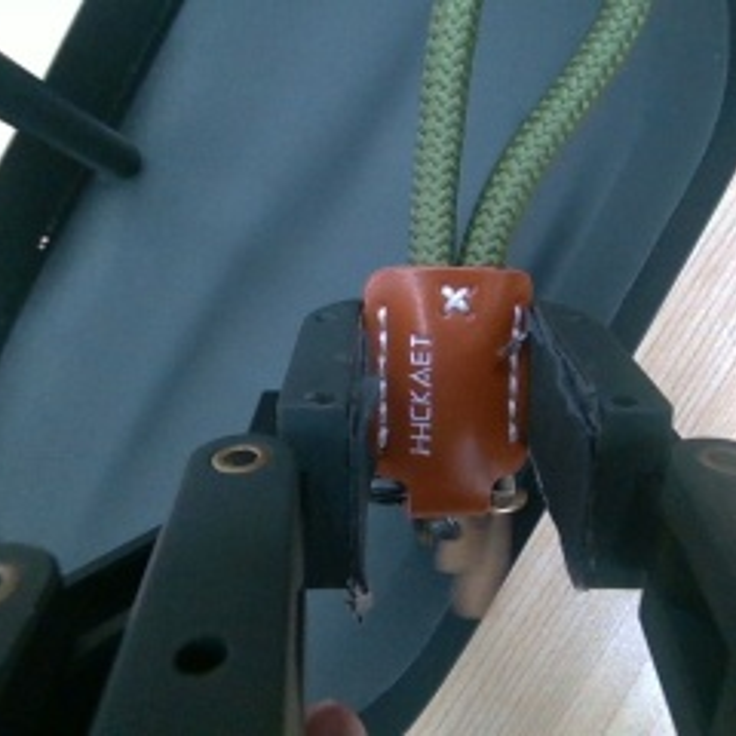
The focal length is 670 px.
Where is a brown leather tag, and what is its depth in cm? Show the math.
Pixel: (443, 314)
Edge pixels: (449, 268), (449, 513)
Span in the image = 513 - 268 = 245 px
True span ≈ 3.5 cm
Distance = focal length · true span / span in the image = 670 · 3.5 / 245 = 9.6 cm
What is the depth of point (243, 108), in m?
0.183
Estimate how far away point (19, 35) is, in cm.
18.5
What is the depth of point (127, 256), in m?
0.186
